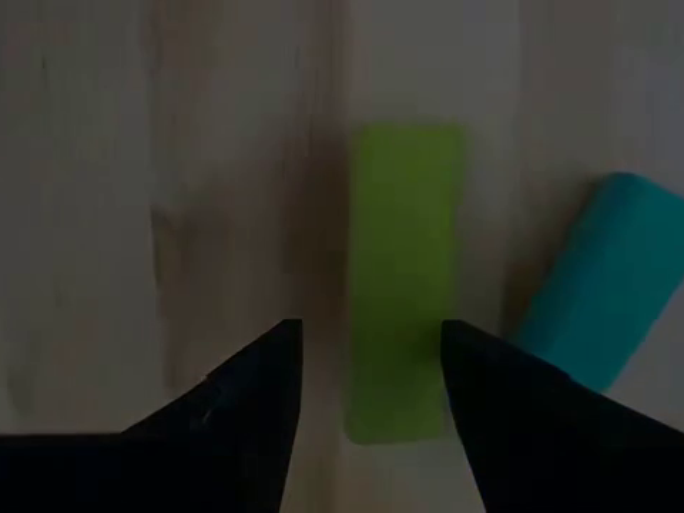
The arm's lateral step to align the jaws with the yellow-green block located at <405, 278> is 6 mm right.
With the gripper as reference, the cyan block located at <612, 298> sits to the right.
Seen from the wrist camera, the cyan block located at <612, 298> sits off the gripper axis vertically, at 11 mm up.
